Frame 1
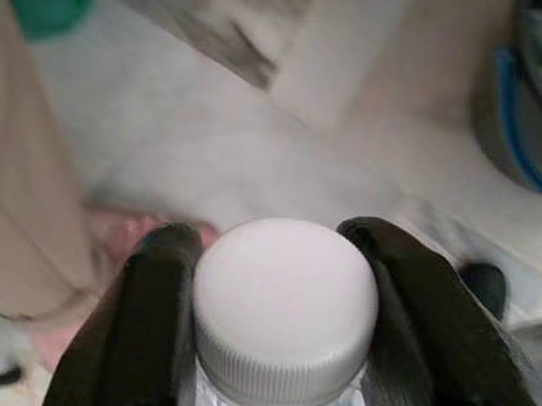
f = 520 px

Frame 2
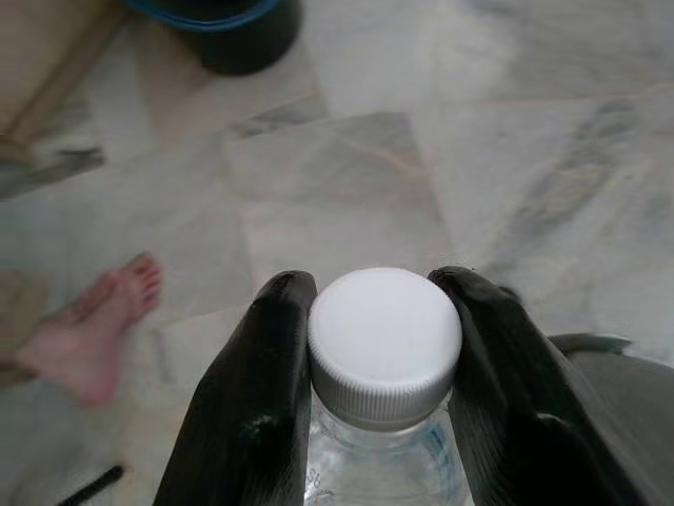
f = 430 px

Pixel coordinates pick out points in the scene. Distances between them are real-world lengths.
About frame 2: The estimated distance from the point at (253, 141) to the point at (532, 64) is 53.3 centimetres.
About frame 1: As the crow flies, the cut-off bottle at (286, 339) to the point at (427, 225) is 62.6 centimetres.
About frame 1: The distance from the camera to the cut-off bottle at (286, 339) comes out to 7.3 centimetres.
